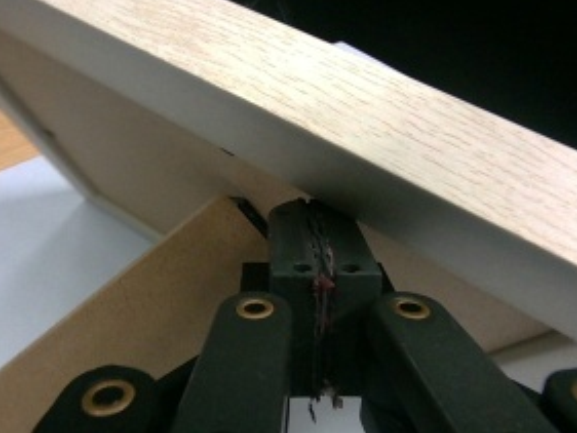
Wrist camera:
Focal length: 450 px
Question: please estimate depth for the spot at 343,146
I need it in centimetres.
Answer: 8cm

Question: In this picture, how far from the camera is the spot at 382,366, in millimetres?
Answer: 72mm

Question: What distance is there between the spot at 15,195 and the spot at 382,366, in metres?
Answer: 0.29m

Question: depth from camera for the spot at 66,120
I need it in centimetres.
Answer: 21cm

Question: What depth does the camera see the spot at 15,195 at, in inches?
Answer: 11in

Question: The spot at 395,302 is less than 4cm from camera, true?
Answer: no

